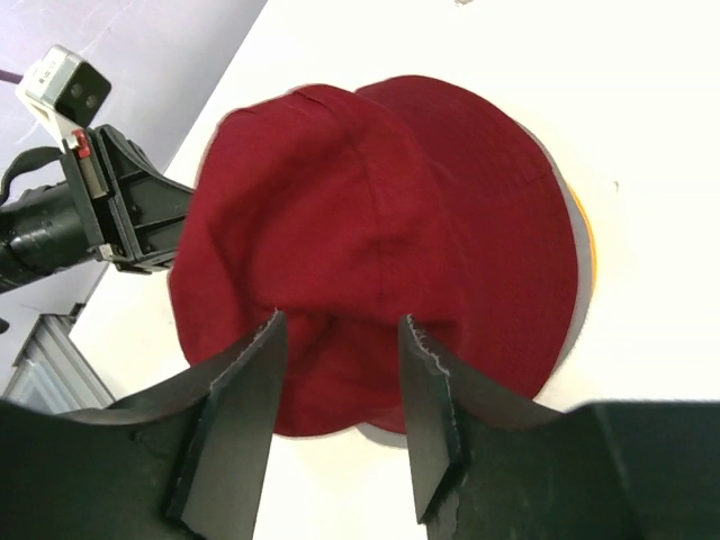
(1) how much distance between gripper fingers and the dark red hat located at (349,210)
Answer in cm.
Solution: 4.5
